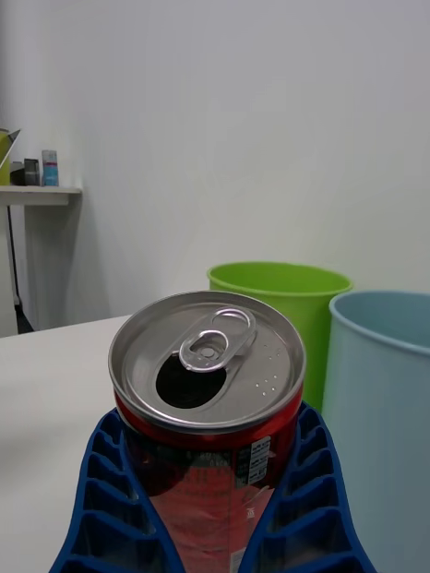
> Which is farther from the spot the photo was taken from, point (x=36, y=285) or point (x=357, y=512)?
Point (x=36, y=285) is further.
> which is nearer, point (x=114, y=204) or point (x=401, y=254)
That's point (x=401, y=254).
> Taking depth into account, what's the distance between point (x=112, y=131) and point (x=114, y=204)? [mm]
Around 212 mm.
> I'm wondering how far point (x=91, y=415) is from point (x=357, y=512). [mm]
I get 365 mm.
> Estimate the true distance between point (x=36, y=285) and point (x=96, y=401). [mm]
~1839 mm
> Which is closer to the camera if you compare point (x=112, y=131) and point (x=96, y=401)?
Point (x=96, y=401) is the nearer one.
